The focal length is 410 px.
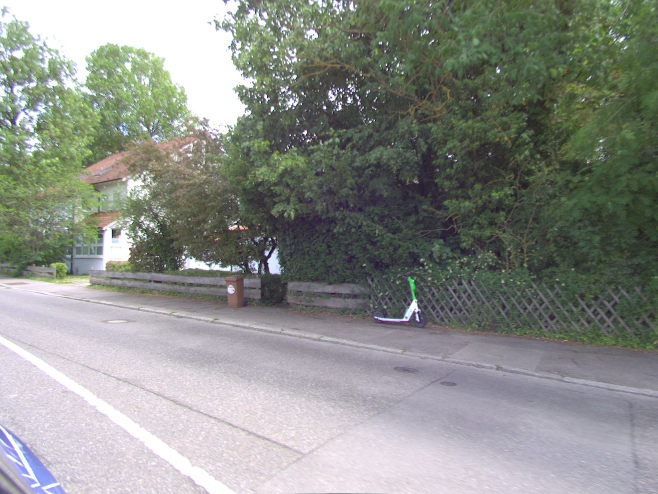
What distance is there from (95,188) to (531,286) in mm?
36330

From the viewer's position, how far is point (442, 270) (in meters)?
8.90

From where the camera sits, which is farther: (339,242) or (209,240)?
(209,240)

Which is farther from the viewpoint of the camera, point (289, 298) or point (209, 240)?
point (209, 240)

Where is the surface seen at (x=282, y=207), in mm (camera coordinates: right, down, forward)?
(-1044, -874, 9358)

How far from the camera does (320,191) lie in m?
8.90

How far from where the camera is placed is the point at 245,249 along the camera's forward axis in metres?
12.5

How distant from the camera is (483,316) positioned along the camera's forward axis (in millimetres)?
8271

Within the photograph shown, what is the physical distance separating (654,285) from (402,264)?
465 centimetres

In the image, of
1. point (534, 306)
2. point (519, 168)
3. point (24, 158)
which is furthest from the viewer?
point (24, 158)

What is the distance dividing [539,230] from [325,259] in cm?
502

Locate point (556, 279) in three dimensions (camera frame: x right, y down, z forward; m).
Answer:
(4.26, 0.59, 7.53)

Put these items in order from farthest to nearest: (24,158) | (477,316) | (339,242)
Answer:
(24,158), (339,242), (477,316)

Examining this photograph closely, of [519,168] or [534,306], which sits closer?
[534,306]

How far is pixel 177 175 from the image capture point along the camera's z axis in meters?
11.8

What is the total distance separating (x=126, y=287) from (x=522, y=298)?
15.8 meters

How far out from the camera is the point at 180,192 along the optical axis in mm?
12637

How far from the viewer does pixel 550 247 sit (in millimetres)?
8412

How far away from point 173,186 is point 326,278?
6579 millimetres

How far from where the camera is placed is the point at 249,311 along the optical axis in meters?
11.6

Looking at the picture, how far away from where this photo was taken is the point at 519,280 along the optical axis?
785 cm

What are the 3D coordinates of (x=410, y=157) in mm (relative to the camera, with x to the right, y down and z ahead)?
(1800, -1907, 8962)

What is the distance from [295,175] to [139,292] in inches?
432
